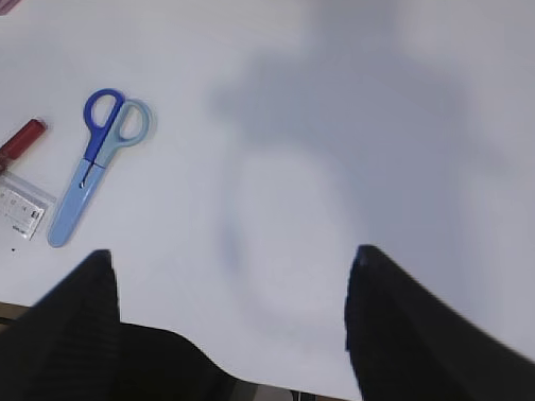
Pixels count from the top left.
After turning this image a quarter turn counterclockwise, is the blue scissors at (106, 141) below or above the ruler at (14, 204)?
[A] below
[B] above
B
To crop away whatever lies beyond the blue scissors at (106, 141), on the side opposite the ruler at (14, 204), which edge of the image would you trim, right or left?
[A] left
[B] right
B
